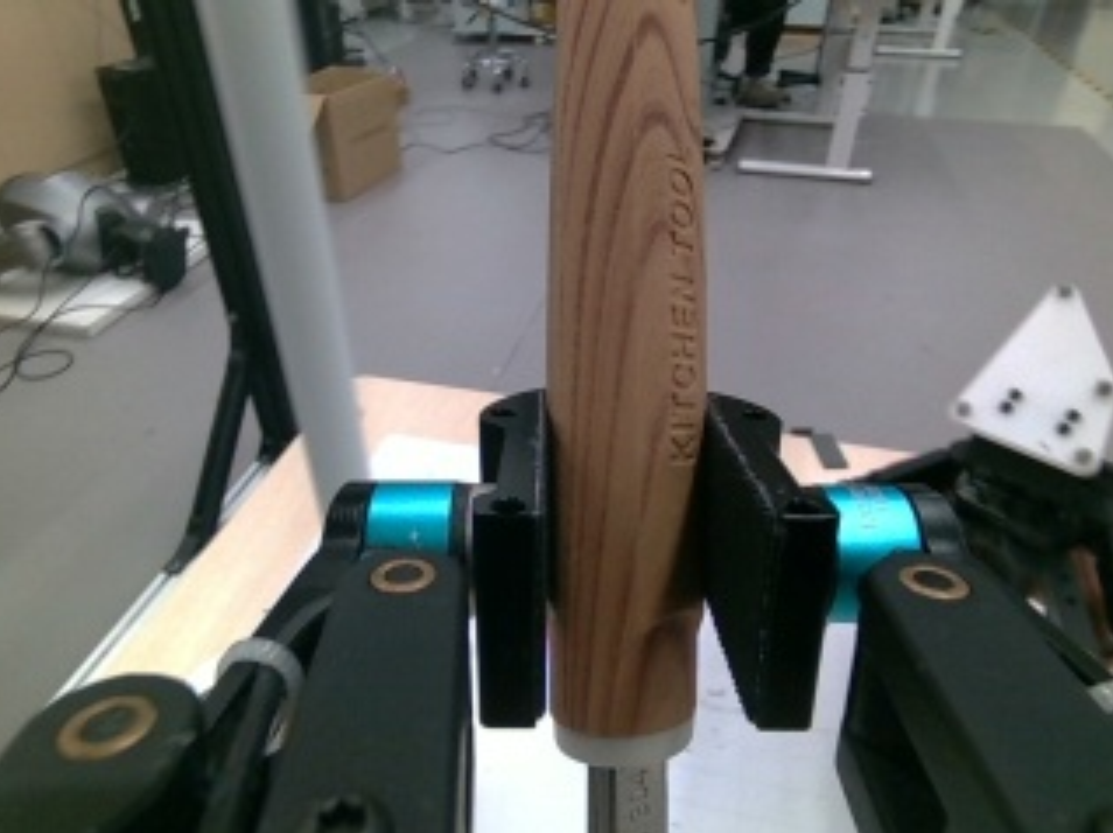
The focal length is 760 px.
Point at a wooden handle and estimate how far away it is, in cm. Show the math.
Pixel: (628, 141)
Endpoints: (551, 371), (701, 371)
Apparent span = 701 − 551 = 150 px
Physical span ≈ 1.8 cm
Distance = focal length × physical span / apparent span = 760 × 1.8 / 150 = 9.1 cm
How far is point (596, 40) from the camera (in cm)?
9.2
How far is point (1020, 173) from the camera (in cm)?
300.0
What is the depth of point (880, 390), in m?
1.809
